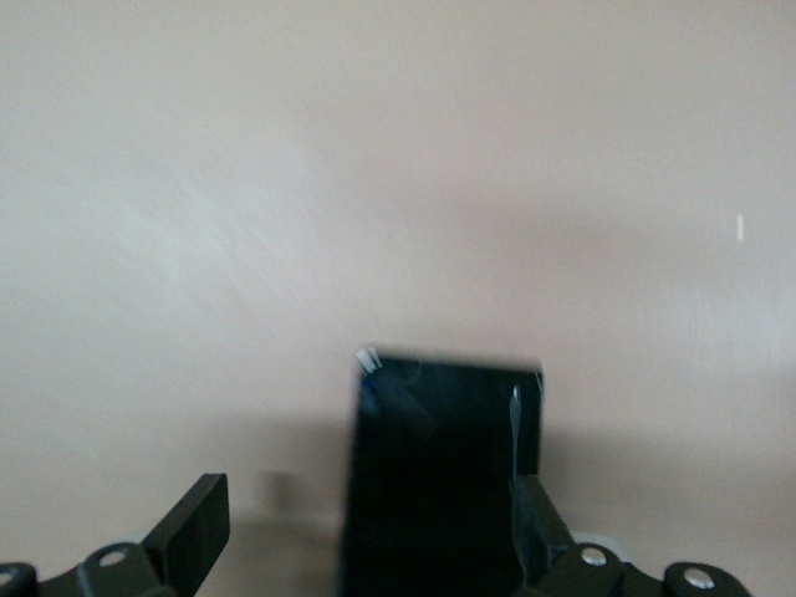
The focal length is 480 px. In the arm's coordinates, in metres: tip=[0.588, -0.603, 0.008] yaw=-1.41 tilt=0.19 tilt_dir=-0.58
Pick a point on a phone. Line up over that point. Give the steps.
Phone: at (442, 485)
Spot straight below the gripper: (371, 486)
Gap right in the image ≈ 0.022 m
Gap up in the image ≈ 0.003 m
Image right, in the arm's axes = (cos(yaw), sin(yaw)) = (cos(-1.41), sin(-1.41)) = (0.160, -0.987)
Image up, in the arm's axes = (-sin(yaw), cos(yaw)) = (0.987, 0.160)
Move = gap right × image right + gap up × image up = 0.022 × (0.160, -0.987) + 0.003 × (0.987, 0.160) = (0.006, -0.021) m
Target = tip + move = (0.588, -0.603) + (0.006, -0.021) = (0.594, -0.624) m
Distance to move = √(0.006² + (-0.021)²) = 0.022 m
Lined up already (within 0.02 m)? 0.022 ≥ 0.02, so no
